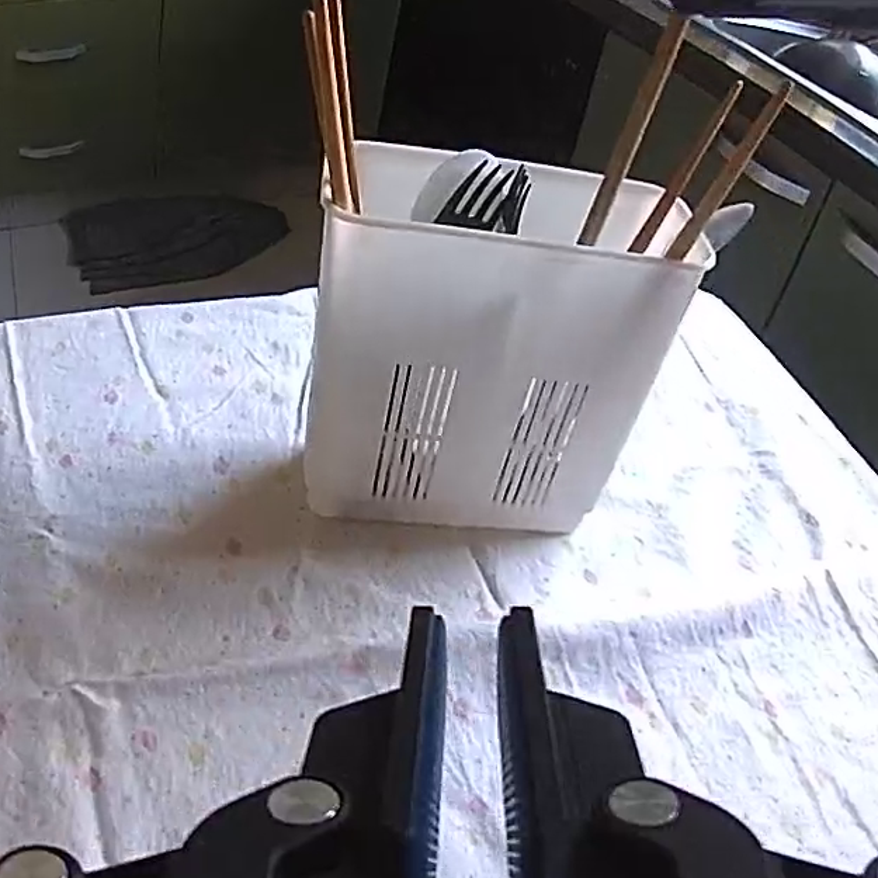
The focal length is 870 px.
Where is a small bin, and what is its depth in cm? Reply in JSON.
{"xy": [478, 368], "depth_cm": 33.4}
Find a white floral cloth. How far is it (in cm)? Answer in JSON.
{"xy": [65, 608], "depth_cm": 32.4}
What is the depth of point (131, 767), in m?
0.282
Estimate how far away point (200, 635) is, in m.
0.331
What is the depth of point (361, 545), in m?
0.385
